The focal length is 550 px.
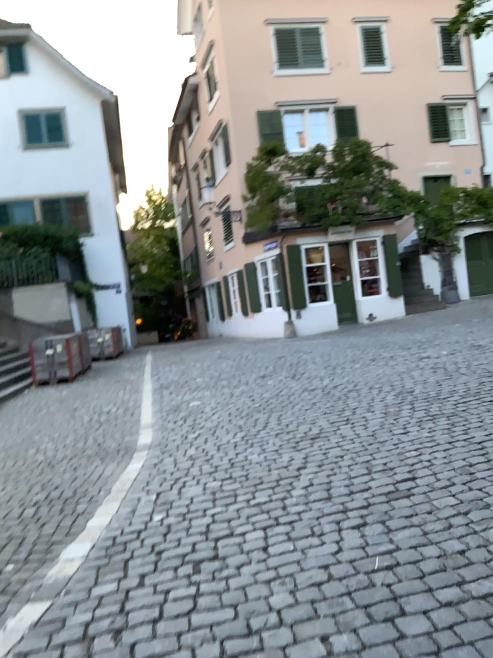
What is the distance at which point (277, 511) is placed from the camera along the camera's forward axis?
134 inches

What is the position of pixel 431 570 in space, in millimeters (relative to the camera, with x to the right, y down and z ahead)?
(851, 1137, 2527)

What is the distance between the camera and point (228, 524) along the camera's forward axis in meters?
3.32

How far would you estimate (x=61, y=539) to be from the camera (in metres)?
3.46

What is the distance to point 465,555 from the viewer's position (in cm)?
263

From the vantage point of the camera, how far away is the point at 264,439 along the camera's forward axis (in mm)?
4953

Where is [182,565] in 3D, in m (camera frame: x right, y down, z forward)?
(-0.33, 1.28, 2.89)

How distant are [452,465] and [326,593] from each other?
169 centimetres

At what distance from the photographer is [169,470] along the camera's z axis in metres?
4.50

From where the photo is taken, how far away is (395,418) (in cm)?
495

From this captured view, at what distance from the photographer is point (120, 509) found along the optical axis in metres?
3.84

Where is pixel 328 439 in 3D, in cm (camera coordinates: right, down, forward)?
(71, 100, 468)

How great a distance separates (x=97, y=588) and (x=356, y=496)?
1.62 metres

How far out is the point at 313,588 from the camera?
249cm
